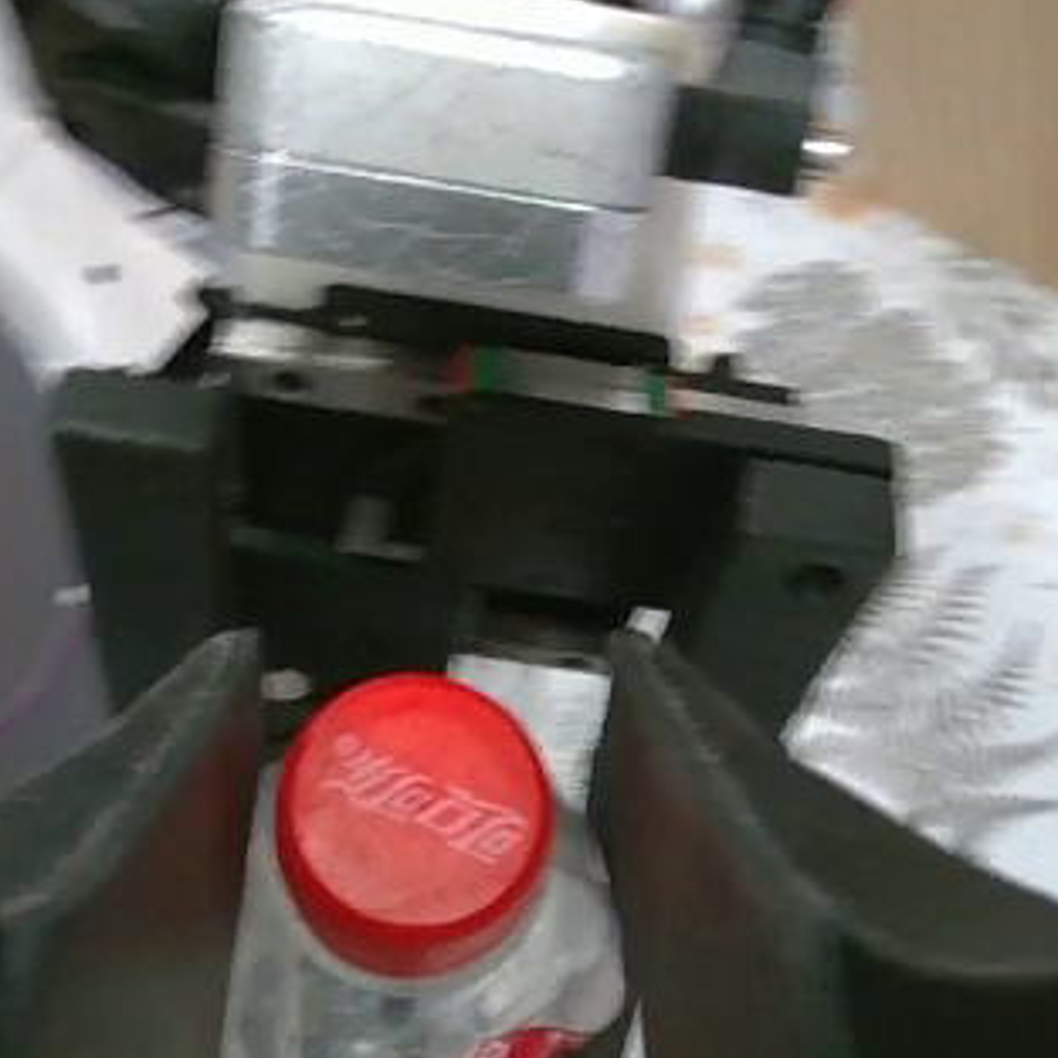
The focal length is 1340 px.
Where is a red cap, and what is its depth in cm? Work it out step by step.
Location: (415, 805)
Endpoints: (415, 676), (415, 974)
Apparent span = 974 - 676 = 298 px
Physical span ≈ 3.1 cm
Depth = focal length * physical span / apparent span = 1340 * 3.1 / 298 = 13.9 cm
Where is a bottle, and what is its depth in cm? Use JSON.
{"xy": [428, 947], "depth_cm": 13.5}
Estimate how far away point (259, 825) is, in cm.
15.1
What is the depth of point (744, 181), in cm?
13.0
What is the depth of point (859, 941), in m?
0.065
